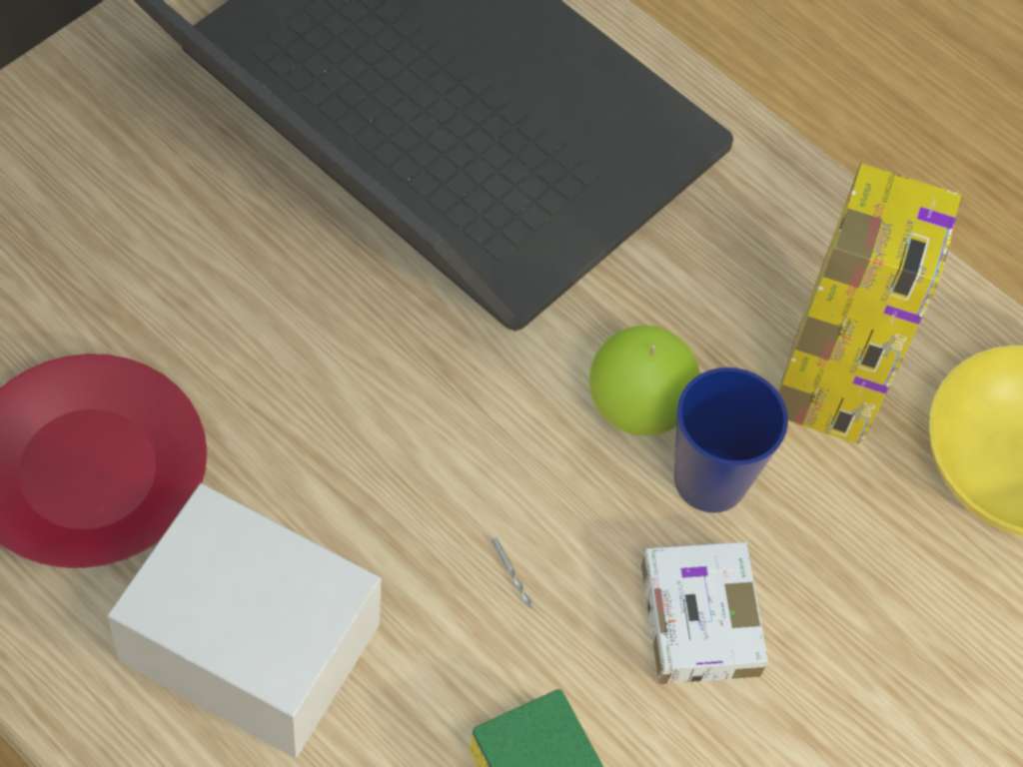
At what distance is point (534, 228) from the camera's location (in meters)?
1.444

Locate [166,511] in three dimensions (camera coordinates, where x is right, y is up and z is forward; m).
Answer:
(-0.227, -0.084, 1.310)

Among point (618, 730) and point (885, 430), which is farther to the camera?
point (885, 430)

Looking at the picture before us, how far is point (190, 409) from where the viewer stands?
1.344 metres

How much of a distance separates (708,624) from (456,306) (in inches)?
11.91

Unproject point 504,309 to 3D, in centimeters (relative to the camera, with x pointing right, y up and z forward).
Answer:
(-0.5, 5.1, 135.7)

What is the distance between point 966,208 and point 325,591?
4.139ft

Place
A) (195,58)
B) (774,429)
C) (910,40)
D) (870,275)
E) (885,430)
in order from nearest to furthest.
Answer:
1. (870,275)
2. (774,429)
3. (885,430)
4. (195,58)
5. (910,40)

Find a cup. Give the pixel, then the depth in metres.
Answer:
[728, 431], 1.355 metres

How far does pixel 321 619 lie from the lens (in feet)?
3.984

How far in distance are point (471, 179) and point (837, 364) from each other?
12.52 inches

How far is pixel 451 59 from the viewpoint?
1516 mm

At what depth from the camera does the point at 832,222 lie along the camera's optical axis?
4.860 feet

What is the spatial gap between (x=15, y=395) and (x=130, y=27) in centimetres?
33.8

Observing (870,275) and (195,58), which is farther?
(195,58)

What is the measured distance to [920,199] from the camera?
123.4 centimetres

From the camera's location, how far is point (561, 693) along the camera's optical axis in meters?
1.240

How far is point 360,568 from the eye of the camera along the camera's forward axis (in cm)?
123.3
